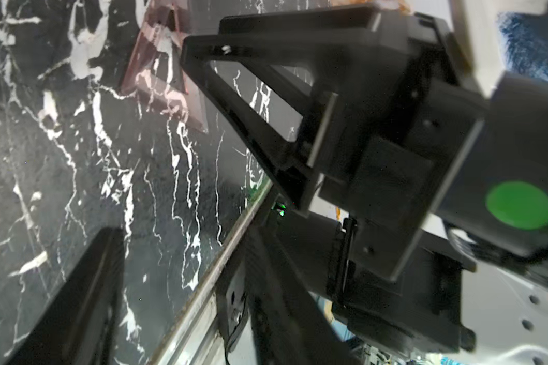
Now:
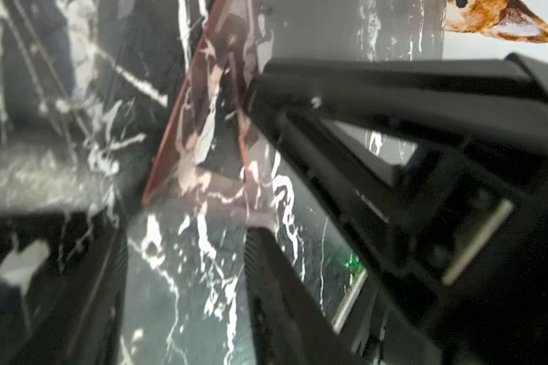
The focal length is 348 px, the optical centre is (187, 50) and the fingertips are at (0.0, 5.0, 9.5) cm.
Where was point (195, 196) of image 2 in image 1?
[88, 85]
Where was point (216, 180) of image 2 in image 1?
[108, 76]
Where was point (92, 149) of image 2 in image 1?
out of view
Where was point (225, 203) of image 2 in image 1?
[118, 99]
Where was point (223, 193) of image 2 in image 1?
[115, 89]
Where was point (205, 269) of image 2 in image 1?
[101, 154]
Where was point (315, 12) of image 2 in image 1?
out of view
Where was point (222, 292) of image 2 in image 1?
[119, 179]
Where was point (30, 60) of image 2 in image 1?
out of view
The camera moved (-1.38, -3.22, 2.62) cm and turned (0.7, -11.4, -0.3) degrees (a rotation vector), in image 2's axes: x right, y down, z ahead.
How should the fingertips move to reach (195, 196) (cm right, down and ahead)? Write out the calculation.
Same point in image 1: (88, 85)
Lens distortion: small
Without the rotation = (88, 85) rotated by (-0.7, 11.4, 0.3) degrees = (159, 88)
Disparity in y = 88 − 196 = -108 px
Pixels from centre = 88 − 50 = 38 px
Depth = (focal length × move down − pixels from centre × move ahead) ÷ disparity = (348 × (-3.22) − 38 × 2.62) ÷ (-108) = (-1120.56 − 99.56) ÷ (-108) = -1220.12 ÷ (-108) = 11.3 cm
Right of the camera ≈ 0.3 cm
Down from the camera ≈ 4.5 cm
Offset = (right, down, depth) − fingertips = (0.3, 4.5, 11.3) − (0.0, 5.0, 9.5) = (0.3, -0.5, 1.8) cm
Between the fingers? no
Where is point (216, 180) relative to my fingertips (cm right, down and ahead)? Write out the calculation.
Same point in image 1: (108, 76)
Lens distortion: small
Without the rotation = (108, 76) rotated by (-0.7, 11.4, 0.3) degrees = (178, 79)
Disparity in y = 79 − 180 = -101 px
Pixels from centre = 79 − 50 = 29 px
Depth = (focal length × move down − pixels from centre × move ahead) ÷ disparity = (348 × (-3.22) − 29 × 2.62) ÷ (-101) = (-1120.56 − 75.98) ÷ (-101) = -1196.54 ÷ (-101) = 11.8 cm
Right of the camera ≈ 1.0 cm
Down from the camera ≈ 4.2 cm
Offset = (right, down, depth) − fingertips = (1.0, 4.2, 11.8) − (0.0, 5.0, 9.5) = (1.0, -0.8, 2.3) cm
Between the fingers? no
